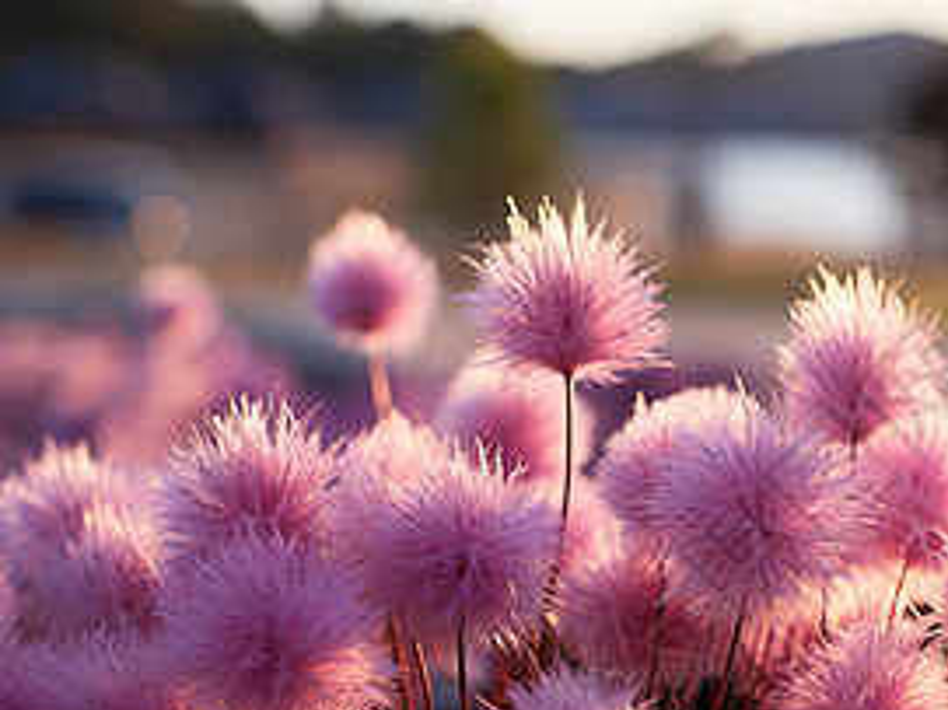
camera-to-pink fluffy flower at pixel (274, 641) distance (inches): 17.5
